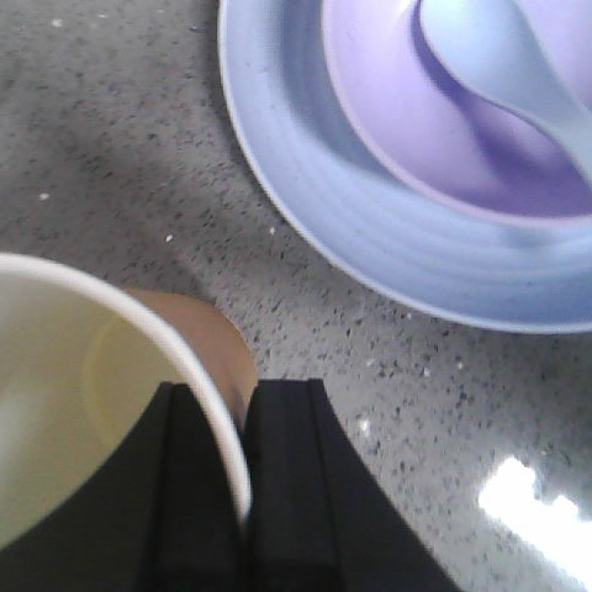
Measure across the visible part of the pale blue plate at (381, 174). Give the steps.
Real span ≈ 16.2 cm
Opposite edges: (220, 51), (583, 329)
Span in the image = √((583 - 220)² + (329 - 51)²) = 457 px
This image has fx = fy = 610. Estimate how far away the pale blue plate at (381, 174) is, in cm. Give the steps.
Depth = focal length × real span / span in the image = 610 × 16.2 / 457 = 21.6 cm
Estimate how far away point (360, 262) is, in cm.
22.2
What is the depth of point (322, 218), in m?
0.231
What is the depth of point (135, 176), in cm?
26.6
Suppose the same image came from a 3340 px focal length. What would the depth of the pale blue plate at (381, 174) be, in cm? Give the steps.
Depth = focal length × real span / span in the image = 3340 × 16.2 / 457 = 118.4 cm
